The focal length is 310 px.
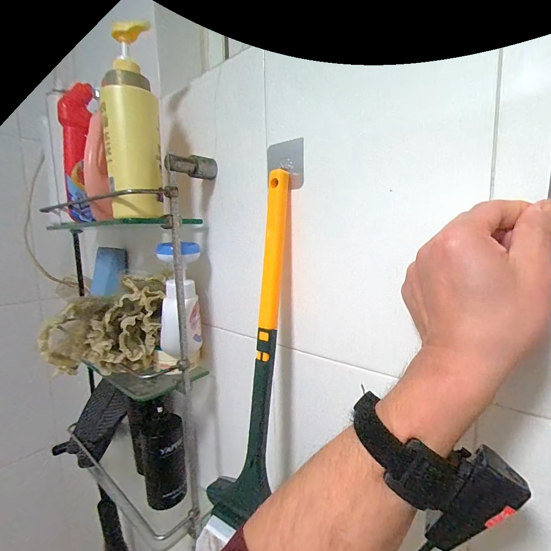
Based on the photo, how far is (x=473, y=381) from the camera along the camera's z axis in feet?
0.62

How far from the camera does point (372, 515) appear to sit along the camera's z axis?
7.51 inches

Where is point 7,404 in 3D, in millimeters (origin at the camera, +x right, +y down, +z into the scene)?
(-709, 341, 818)

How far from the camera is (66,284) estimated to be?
81.0 centimetres

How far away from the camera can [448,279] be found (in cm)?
21.0

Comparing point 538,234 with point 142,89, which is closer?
point 538,234

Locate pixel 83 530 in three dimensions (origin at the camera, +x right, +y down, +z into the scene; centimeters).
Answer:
(-66.3, 88.0, 106.7)

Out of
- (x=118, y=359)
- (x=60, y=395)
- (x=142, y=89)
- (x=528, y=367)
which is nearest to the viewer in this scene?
(x=528, y=367)

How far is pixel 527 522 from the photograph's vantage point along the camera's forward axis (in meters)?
0.27

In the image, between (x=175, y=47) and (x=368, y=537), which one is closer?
(x=368, y=537)

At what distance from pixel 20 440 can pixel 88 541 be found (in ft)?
1.80

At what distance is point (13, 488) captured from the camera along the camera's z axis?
33.81 inches

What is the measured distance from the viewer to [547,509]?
26.1 cm

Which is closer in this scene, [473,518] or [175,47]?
[473,518]

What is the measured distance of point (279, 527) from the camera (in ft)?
0.66

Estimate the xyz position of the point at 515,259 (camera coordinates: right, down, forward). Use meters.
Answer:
(0.156, -0.011, 0.201)

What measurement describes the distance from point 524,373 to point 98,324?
526 millimetres

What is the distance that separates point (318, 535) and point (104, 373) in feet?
1.44

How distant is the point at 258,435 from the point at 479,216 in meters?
0.33

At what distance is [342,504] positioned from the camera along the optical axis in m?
0.20

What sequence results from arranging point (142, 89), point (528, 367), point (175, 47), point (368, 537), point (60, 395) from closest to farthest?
point (368, 537) → point (528, 367) → point (142, 89) → point (175, 47) → point (60, 395)

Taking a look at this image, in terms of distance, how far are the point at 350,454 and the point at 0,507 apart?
1.16 m

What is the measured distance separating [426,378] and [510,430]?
0.15 m
